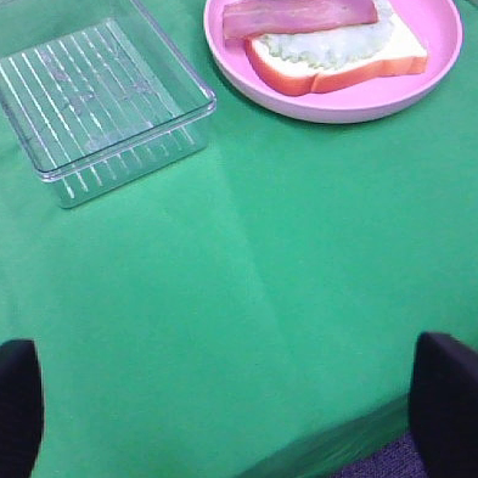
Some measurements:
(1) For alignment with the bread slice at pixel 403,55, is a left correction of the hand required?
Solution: No.
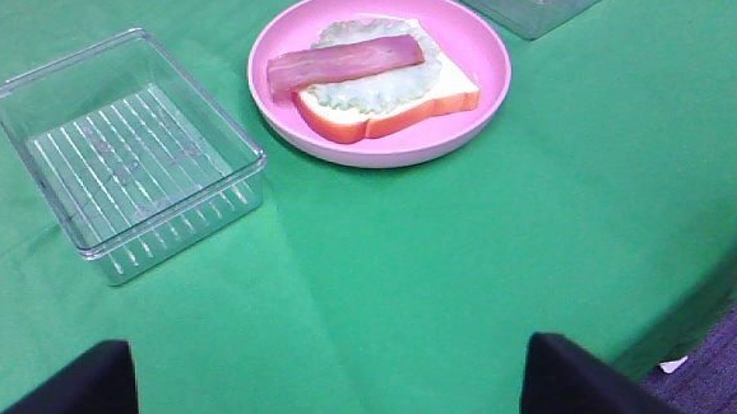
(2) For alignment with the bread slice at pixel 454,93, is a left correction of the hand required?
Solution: No.
